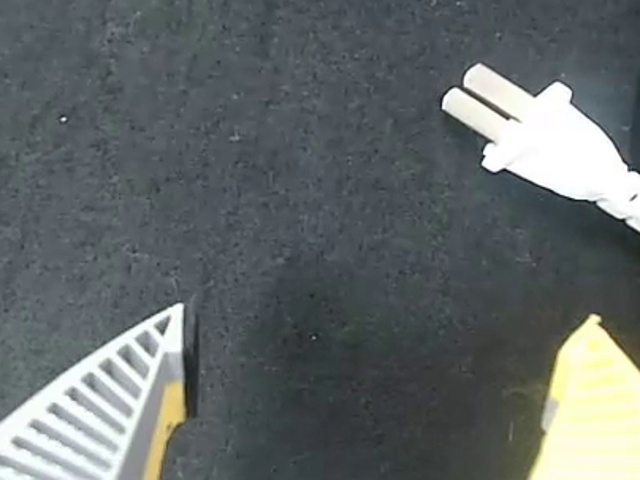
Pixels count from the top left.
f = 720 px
Query: What's the distance to the surface at <325, 184> from the camera position? Roughly is fine. Spell it out.
Result: one hundred sixty-five millimetres
Query: Which is more close to camera, the surface at <57, 60> or the surface at <129, 457>?
Result: the surface at <129, 457>
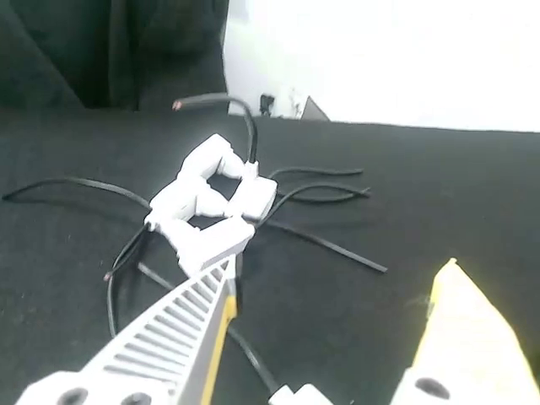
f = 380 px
Query: What's the distance to the surface at <322, 256> from the camera position? Roughly is fine. Spell it out.
Result: three hundred sixteen millimetres
Query: Which is more close to camera, the surface at <306, 159> or the surface at <396, 18>?
Result: the surface at <306, 159>
